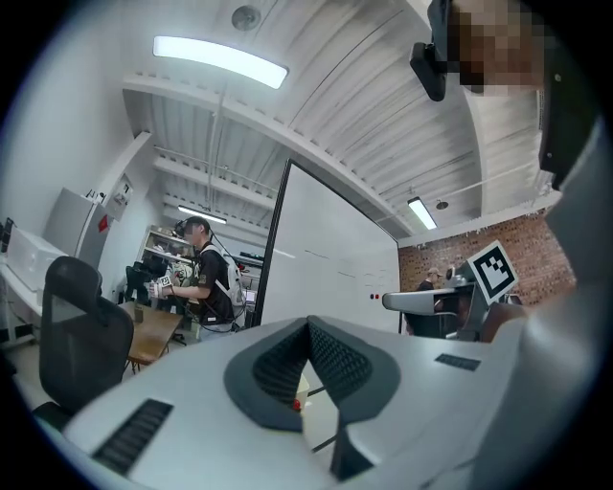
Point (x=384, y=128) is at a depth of 142 cm.
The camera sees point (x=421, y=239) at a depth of 335 cm.
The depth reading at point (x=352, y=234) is 80 cm.
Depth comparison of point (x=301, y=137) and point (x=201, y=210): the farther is point (x=201, y=210).
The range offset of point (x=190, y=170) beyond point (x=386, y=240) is 106 cm.
